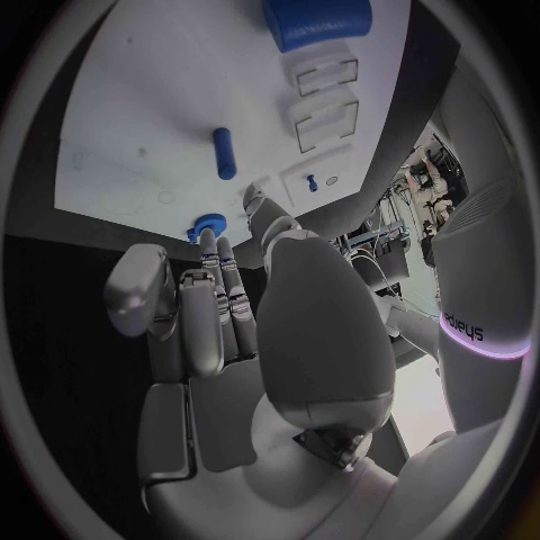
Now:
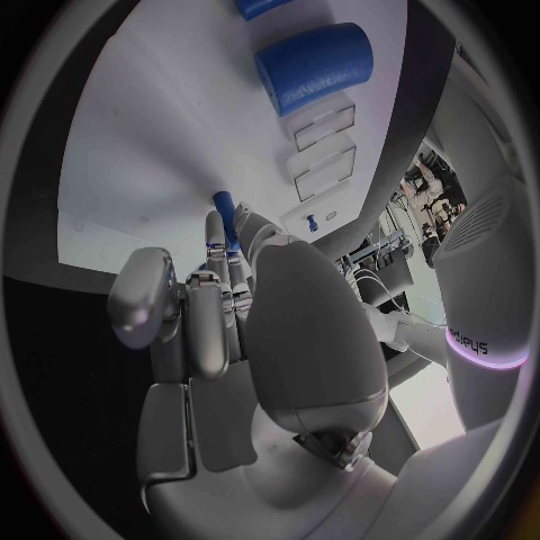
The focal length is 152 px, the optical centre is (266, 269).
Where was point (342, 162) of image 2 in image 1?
[344, 118]
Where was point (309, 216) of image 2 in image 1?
[310, 176]
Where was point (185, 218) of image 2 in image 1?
[183, 157]
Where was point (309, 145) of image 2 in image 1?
[312, 92]
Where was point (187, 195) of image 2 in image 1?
[188, 130]
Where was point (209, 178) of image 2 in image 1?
[212, 114]
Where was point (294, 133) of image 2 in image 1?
[297, 77]
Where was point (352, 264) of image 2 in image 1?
[350, 249]
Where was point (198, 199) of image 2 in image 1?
[198, 135]
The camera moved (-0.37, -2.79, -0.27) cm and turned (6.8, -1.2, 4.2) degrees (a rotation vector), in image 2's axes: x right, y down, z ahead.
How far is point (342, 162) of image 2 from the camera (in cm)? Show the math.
Same point in image 1: (344, 118)
Lens distortion: too large to triangulate
Estimated depth ≈ 12.3 cm
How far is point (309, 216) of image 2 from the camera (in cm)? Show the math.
Same point in image 1: (310, 176)
Lens distortion: too large to triangulate
Estimated depth ≈ 22.0 cm
